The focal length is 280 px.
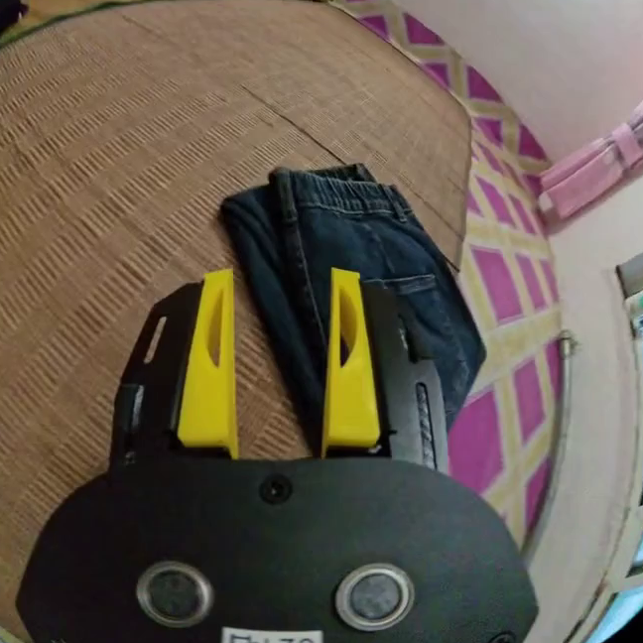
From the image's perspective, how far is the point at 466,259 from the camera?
586 mm

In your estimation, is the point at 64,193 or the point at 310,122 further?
the point at 310,122

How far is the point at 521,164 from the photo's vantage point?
4.493 feet

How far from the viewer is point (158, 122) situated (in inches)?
10.72

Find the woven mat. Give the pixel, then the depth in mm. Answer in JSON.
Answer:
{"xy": [53, 186], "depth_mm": 188}

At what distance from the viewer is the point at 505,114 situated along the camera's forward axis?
1192 mm

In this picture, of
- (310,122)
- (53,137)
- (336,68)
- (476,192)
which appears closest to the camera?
(53,137)

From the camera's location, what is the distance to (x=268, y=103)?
1.287ft

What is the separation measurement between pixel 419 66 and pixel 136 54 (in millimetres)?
1554

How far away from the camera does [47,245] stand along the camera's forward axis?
0.181 metres

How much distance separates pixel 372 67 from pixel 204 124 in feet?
2.696

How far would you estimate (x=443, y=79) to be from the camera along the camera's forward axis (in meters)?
1.167

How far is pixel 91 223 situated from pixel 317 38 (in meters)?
0.958

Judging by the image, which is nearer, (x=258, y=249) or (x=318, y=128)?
(x=258, y=249)

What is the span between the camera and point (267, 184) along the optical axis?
333 mm

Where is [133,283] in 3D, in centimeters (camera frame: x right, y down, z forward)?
(-18.1, -3.1, 22.8)

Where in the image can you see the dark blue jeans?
[375, 265]

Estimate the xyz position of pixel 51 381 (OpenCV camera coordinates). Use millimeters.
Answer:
(-228, 65, 168)

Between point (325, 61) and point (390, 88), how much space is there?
0.269 metres
